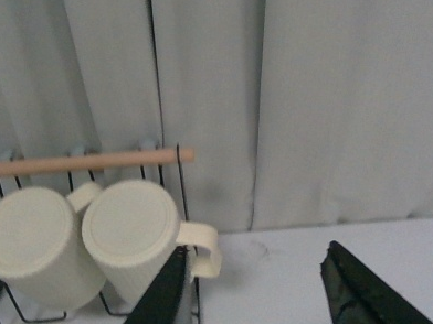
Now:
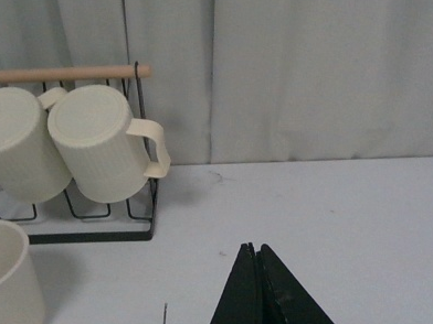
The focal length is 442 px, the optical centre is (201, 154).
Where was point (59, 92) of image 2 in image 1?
[91, 188]
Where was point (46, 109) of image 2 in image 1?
[79, 213]
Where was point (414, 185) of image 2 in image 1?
out of view
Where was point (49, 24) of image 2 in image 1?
[72, 100]
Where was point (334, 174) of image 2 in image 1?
[393, 240]
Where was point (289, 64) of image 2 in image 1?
[346, 128]
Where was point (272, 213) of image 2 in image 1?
hidden
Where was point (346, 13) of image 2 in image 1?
[412, 71]
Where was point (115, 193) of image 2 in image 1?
hidden
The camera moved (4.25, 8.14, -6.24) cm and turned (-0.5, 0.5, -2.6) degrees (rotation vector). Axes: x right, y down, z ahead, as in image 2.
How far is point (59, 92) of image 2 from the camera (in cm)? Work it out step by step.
Match in image 1: (91, 188)
Lens distortion: small
Corrected for the turn = (91, 188) rotated by (0.5, -0.5, 2.6) degrees = (86, 179)
Disparity in y = 179 - 92 = 87 px
Pixels from centre = 179 - 154 = 25 px
Depth = (focal length · move down - pixels from centre · move ahead) / disparity = (442 · 8.14 - 25 · (-6.24)) / 87 = (3597.88 - (-156)) / 87 = 3753.88 / 87 = 43.1 cm
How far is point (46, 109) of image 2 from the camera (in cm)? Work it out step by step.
Match in image 1: (79, 213)
Lens distortion: small
Corrected for the turn = (79, 213) rotated by (0.5, -0.5, 2.6) degrees = (73, 204)
Disparity in y = 204 - 109 = 95 px
Pixels from centre = 204 - 154 = 50 px
Depth = (focal length · move down - pixels from centre · move ahead) / disparity = (442 · 8.14 - 50 · (-6.24)) / 95 = (3597.88 - (-312)) / 95 = 3909.88 / 95 = 41.2 cm
